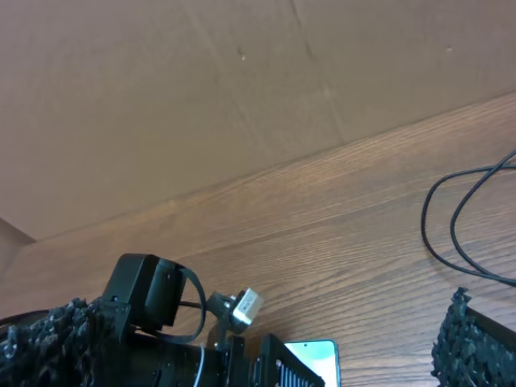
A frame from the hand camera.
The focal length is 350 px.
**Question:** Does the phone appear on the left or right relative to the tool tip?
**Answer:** right

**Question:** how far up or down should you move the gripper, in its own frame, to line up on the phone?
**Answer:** down by 0.278 m

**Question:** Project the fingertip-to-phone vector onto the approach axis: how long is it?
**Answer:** 0.227 m

